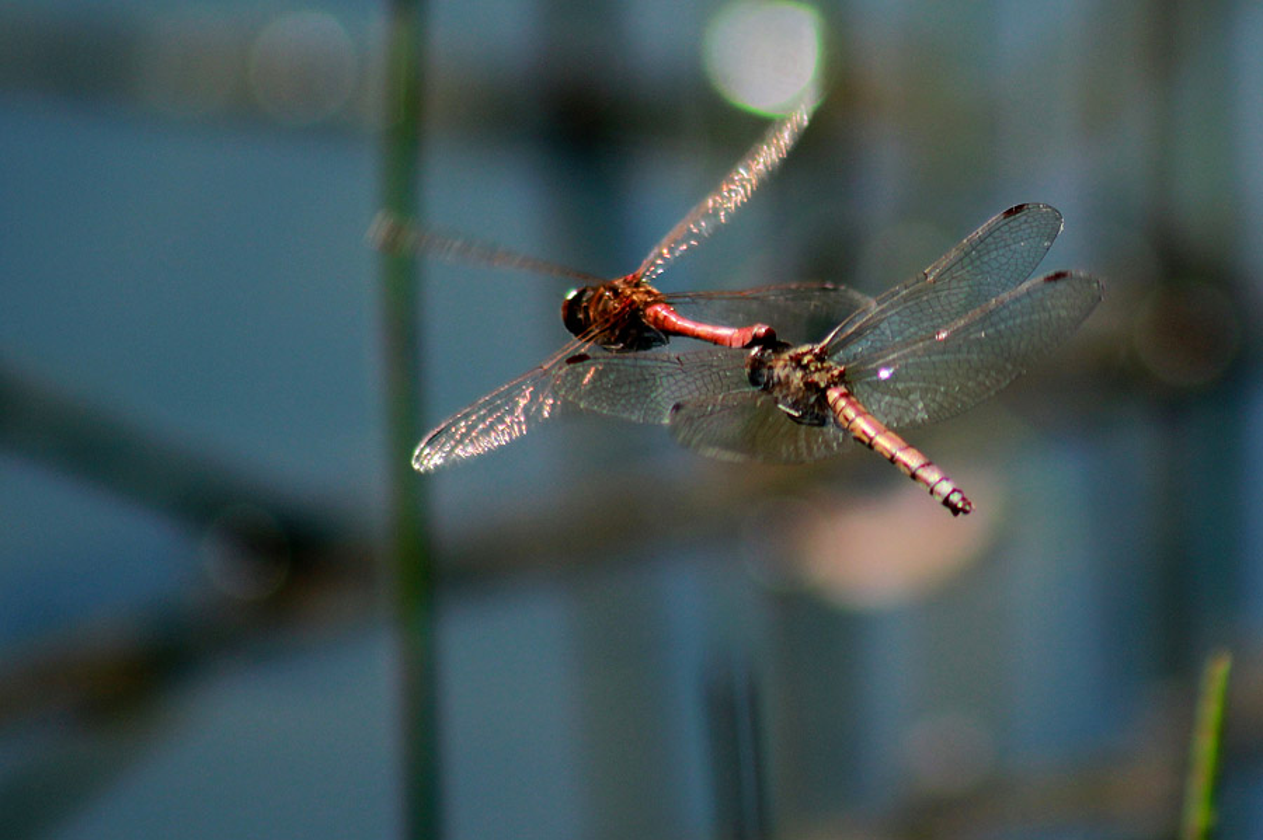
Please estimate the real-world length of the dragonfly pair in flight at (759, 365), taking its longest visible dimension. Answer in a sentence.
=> Judging from the image, the dragonfly pair in flight at (759, 365) is about 8.0cm long.
